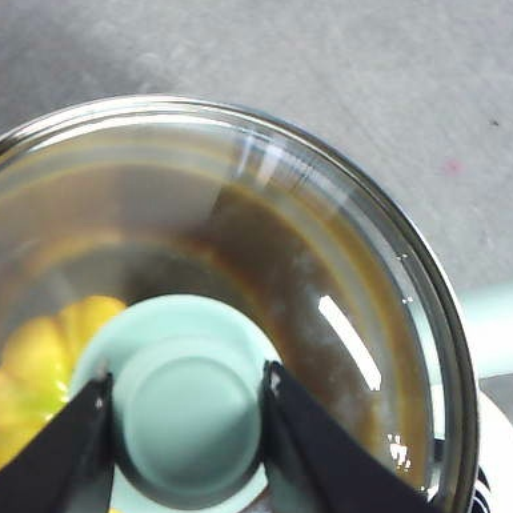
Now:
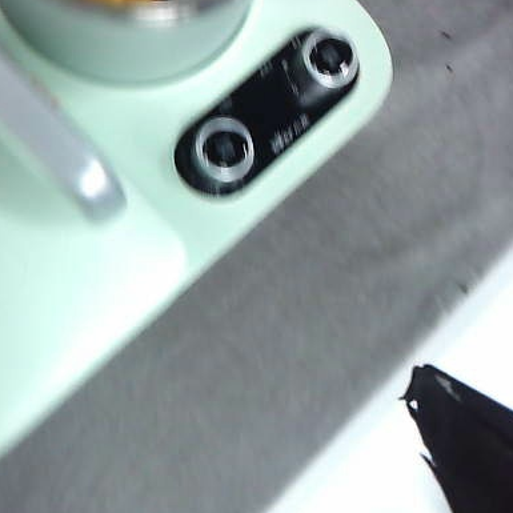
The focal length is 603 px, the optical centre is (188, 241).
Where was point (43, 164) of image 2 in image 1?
out of view
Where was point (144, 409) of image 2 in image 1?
out of view
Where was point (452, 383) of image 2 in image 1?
on the gripper
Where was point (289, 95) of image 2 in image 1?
out of view
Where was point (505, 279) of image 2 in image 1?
out of view
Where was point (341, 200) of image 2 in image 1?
out of view
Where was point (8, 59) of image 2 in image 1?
out of view
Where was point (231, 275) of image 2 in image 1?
out of view
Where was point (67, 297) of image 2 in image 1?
out of view
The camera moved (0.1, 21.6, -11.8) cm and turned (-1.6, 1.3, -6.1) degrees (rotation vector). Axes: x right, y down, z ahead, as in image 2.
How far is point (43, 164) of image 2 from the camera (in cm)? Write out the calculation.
Same point in image 1: out of view, so can't triangulate
Depth by eye ≈ 27.2 cm
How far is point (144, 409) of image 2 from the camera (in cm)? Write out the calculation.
Same point in image 1: out of view, so can't triangulate
Depth by eye ≈ 38.6 cm
